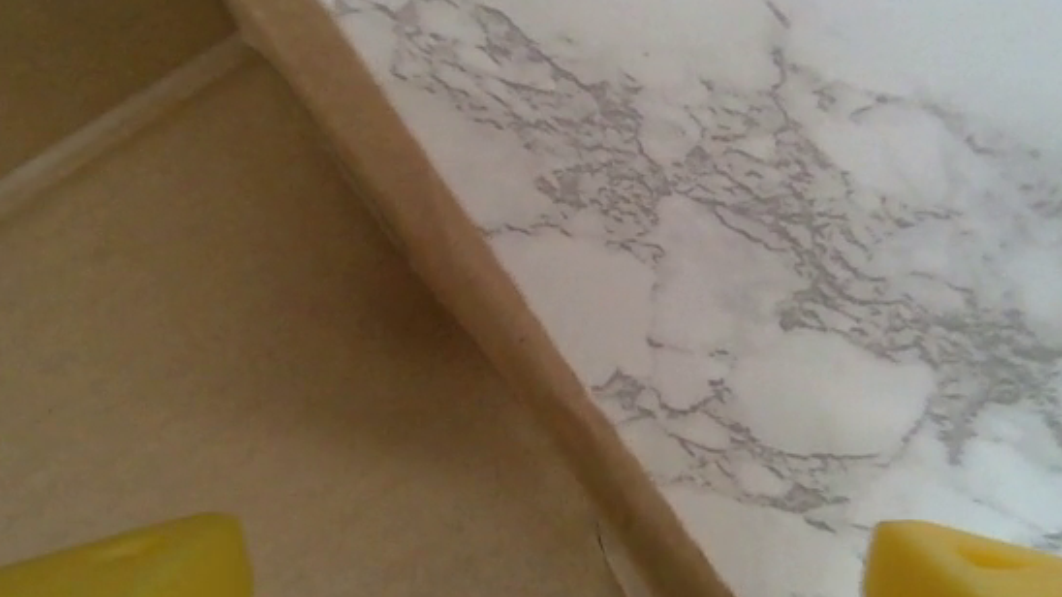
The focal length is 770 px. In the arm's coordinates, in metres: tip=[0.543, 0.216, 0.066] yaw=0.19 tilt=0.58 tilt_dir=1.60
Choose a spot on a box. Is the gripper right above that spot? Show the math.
Box: at (218, 295)
Going straight down, the gripper lands at: (531, 497)
Gap right in the image ~ -0.057 m
Gap up in the image ~ 0.036 m
Image right, in the arm's axes = (cos(yaw), sin(yaw)) = (cos(0.19), sin(0.19)) = (0.982, 0.189)
Image up, in the arm's axes = (-sin(yaw), cos(yaw)) = (-0.189, 0.982)
Move = gap right * image right + gap up * image up = -0.057 * (0.982, 0.189) + 0.036 * (-0.189, 0.982) = (-0.063, 0.025) m
New position = tip + move = (0.543, 0.216) + (-0.063, 0.025) = (0.480, 0.241) m
Length of the move = sqrt((-0.063)**2 + 0.025**2) = 0.068 m
Lined up (within 0.02 m)? 0.068 >= 0.02, so no
